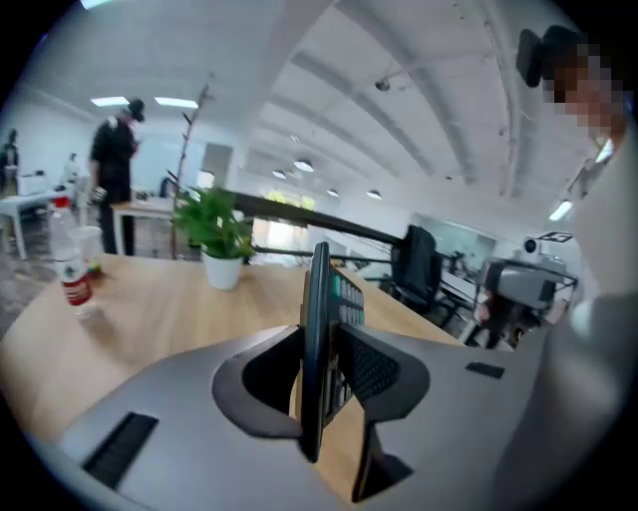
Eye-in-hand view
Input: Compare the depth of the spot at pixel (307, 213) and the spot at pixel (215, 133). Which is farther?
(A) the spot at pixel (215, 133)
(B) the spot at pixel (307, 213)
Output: A
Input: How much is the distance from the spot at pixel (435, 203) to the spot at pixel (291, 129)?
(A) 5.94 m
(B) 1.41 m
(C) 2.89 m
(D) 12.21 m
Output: A
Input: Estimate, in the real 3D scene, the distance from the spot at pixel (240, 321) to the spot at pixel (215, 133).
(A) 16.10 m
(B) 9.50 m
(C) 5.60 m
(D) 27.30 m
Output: C
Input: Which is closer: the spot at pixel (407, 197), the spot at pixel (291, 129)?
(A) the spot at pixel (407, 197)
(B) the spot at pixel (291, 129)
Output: B
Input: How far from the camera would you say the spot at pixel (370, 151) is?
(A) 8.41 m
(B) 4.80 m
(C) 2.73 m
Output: B
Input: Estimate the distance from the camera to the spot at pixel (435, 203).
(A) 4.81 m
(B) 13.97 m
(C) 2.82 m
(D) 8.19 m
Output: A
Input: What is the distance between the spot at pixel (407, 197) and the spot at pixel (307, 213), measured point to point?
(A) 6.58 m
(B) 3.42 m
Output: A
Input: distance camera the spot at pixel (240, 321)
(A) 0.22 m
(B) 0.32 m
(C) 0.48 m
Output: B
